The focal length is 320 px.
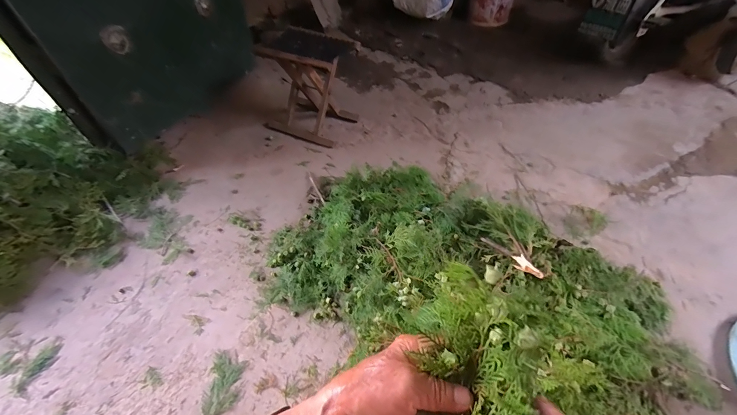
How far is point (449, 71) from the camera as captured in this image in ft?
5.207

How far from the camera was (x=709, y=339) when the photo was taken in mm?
753

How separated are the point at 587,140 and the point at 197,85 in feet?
4.868

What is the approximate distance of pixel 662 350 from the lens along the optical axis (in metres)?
0.685

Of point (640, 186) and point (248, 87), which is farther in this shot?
point (248, 87)

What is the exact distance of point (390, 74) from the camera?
1.619 metres

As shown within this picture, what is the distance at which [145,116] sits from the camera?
44.65 inches

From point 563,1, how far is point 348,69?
4.662 feet

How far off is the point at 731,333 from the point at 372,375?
3.337 feet

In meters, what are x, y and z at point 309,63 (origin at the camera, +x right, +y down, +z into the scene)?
(-0.186, -0.454, 0.997)

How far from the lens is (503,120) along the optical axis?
131.1 cm

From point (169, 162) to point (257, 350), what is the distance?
850mm

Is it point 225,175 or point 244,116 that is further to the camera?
point 244,116

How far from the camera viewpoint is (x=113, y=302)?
0.834m

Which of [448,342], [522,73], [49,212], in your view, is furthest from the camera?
[522,73]

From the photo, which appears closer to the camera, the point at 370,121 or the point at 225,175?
the point at 225,175

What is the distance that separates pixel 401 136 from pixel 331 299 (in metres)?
0.744

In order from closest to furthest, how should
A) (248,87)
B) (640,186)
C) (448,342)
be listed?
(448,342) → (640,186) → (248,87)

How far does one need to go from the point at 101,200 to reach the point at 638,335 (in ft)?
5.064

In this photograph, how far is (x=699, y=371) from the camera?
0.697 m

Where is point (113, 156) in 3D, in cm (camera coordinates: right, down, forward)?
(-89.2, -18.0, 110.6)

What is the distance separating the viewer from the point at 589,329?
2.232ft

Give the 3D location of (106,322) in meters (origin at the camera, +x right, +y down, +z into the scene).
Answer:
(-0.663, 0.291, 0.800)
